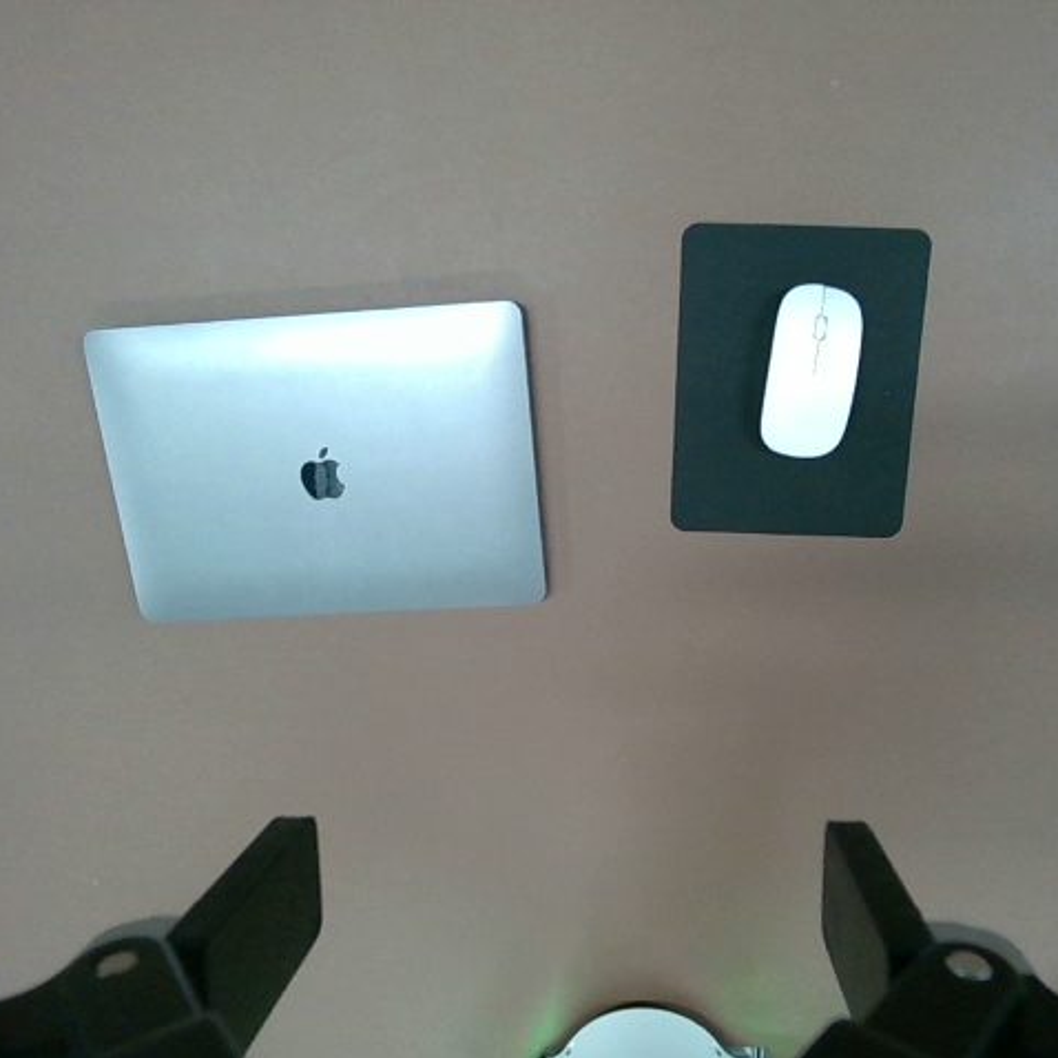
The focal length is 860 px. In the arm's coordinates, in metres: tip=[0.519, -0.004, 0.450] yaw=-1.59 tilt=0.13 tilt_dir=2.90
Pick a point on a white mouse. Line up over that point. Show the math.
White mouse: pixel (808, 372)
Spot straight below the gripper: (627, 493)
Error right in the picture ≈ 0.119 m
Error up in the picture ≈ 0.083 m
Picture right, in the arm's axes = (cos(yaw), sin(yaw)) = (cos(-1.59), sin(-1.59)) = (-0.019, -1.000)
Picture up, in the arm's axes = (-sin(yaw), cos(yaw)) = (1.000, -0.019)
Move = error right × picture right + error up × picture up = 0.119 × (-0.019, -1.000) + 0.083 × (1.000, -0.019) = (0.081, -0.121) m
Target = tip + move = (0.519, -0.004) + (0.081, -0.121) = (0.600, -0.125) m
Length of the move = √(0.081² + (-0.121)²) = 0.146 m
Lined up to begin with (within 0.02 m)? 0.146 ≥ 0.02, so no
